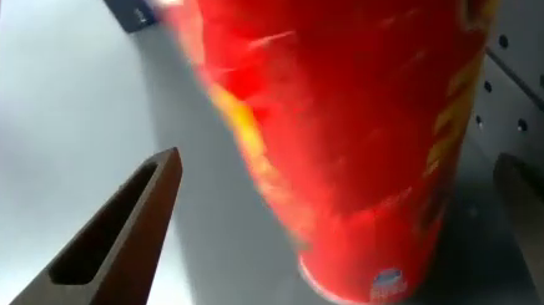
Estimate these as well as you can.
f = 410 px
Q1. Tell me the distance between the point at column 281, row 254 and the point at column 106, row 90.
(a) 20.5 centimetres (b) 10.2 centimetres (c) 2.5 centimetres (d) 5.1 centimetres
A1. a

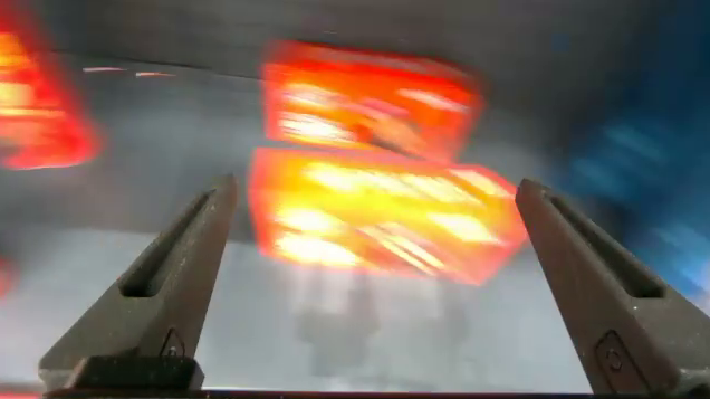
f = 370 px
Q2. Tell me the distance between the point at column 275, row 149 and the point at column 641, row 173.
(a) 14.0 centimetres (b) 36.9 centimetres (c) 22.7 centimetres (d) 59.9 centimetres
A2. b

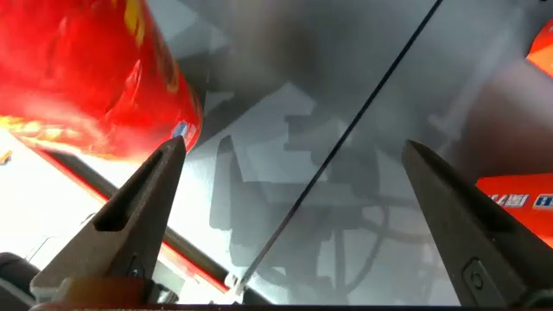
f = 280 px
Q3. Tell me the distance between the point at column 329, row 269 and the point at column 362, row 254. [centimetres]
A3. 2.5 centimetres

